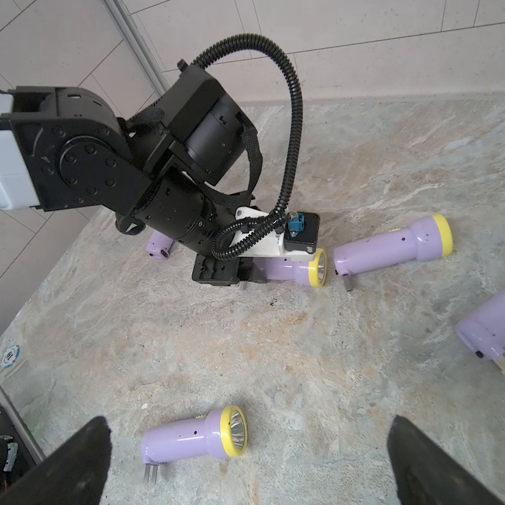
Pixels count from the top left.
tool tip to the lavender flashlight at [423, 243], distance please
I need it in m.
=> 0.297
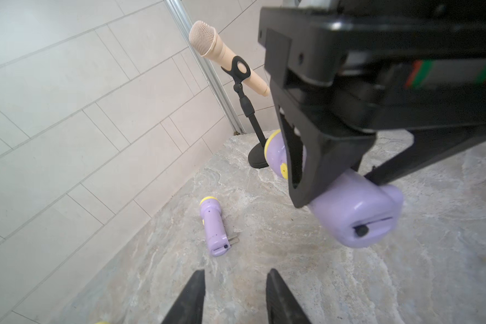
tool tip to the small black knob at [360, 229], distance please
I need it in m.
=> 0.072
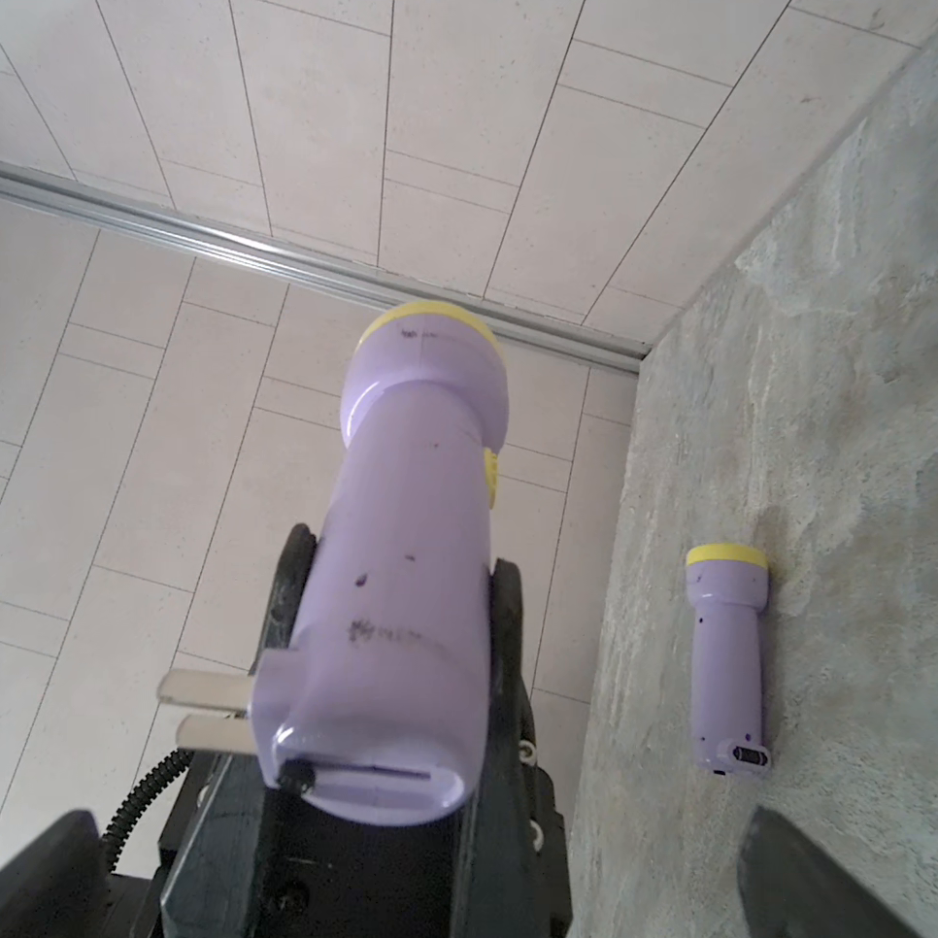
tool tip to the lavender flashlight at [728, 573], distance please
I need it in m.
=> 0.354
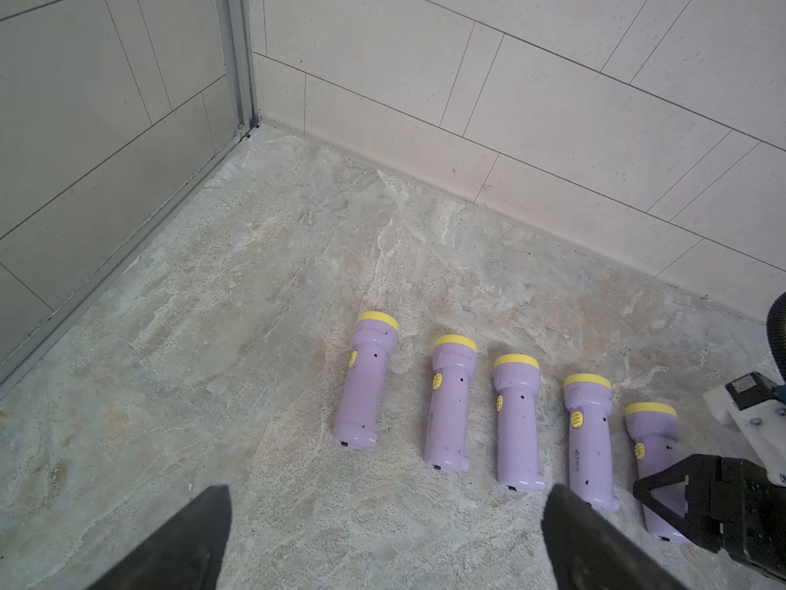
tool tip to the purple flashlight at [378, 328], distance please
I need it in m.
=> 0.227
